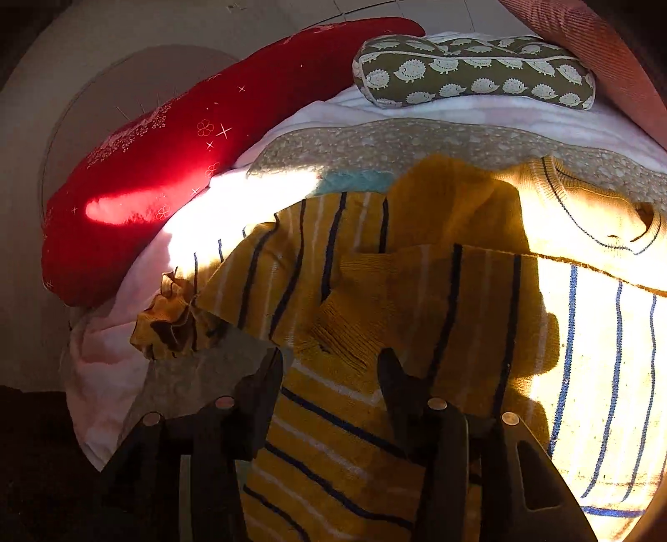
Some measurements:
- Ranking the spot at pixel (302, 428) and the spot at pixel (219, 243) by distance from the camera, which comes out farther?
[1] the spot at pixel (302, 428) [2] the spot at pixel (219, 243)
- [2]
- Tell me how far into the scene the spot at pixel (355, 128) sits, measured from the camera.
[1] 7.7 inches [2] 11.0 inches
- [2]
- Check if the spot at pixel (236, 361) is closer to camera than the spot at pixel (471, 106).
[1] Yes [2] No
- [1]
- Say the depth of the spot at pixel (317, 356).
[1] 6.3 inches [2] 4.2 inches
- [1]
